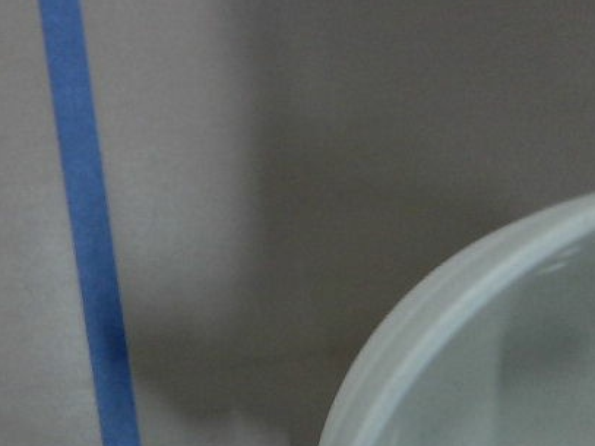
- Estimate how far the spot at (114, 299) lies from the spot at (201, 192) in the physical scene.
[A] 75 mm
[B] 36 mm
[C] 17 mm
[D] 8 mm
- B
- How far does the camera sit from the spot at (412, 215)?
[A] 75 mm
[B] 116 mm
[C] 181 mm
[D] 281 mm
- C
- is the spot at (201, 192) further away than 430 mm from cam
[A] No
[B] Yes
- A
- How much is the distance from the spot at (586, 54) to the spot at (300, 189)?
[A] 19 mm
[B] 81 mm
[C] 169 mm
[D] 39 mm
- B
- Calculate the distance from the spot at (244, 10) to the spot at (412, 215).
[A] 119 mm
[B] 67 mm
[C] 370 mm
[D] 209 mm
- B
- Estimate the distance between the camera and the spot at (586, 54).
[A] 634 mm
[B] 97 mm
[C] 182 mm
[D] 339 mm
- C
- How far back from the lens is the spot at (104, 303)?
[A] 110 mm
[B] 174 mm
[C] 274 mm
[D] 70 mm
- B
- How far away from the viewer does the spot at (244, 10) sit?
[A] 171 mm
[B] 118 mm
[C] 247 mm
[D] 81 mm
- A
